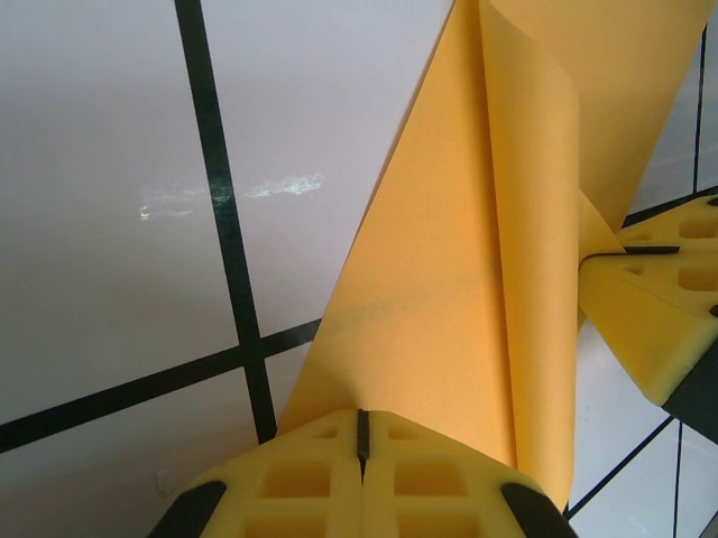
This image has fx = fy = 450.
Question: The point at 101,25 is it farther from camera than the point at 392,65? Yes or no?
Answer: No.

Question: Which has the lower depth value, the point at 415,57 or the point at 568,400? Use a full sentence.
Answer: Comparing the point at 415,57 with the point at 568,400, the nearer to the camera is the point at 415,57.

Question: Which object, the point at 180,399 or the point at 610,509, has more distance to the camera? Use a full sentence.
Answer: Comparing how far the point at 180,399 and the point at 610,509 are from the camera, the farther is the point at 610,509.

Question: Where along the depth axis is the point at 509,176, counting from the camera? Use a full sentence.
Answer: The camera is separated from the point at 509,176 by 3.9 in.

